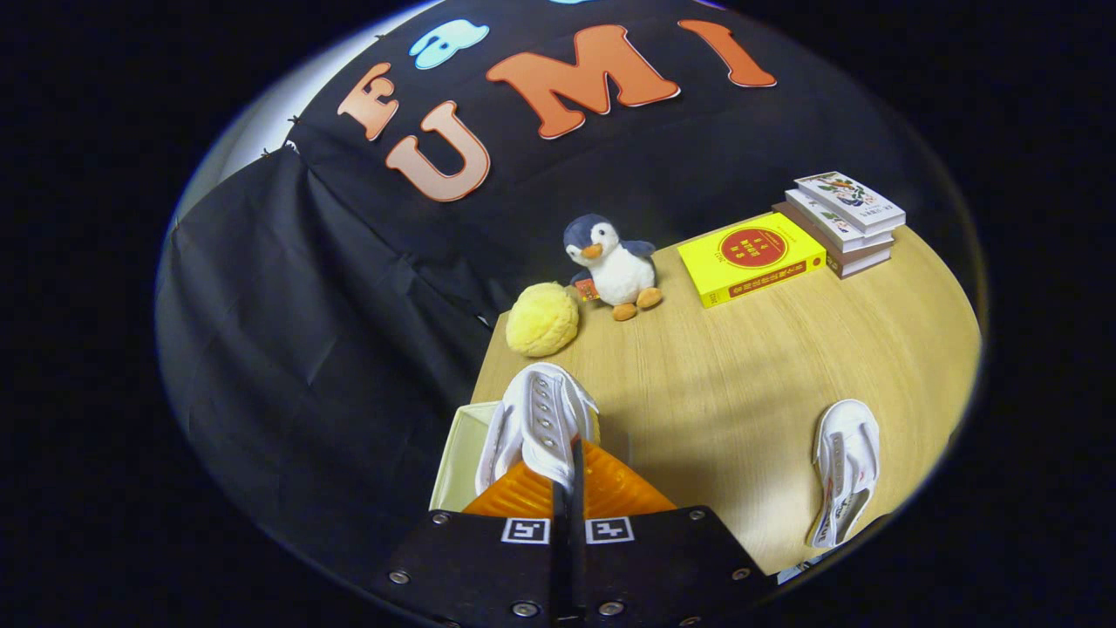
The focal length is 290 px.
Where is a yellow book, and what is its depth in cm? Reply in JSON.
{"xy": [750, 257], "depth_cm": 43.8}
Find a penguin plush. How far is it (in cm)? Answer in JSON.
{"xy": [610, 266], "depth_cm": 51.6}
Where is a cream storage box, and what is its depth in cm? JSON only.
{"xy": [458, 462], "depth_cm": 31.7}
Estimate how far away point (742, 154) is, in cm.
46.7
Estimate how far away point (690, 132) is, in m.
0.462
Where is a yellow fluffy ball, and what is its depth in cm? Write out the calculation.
Location: (542, 319)
Opposite edges: (505, 320), (580, 320)
Size in the image = 580 - 505 = 75 px
Real size ≈ 15.2 cm
Depth = focal length × real size / size in the image = 290 × 15.2 / 75 = 58.8 cm
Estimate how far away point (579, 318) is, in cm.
64.6
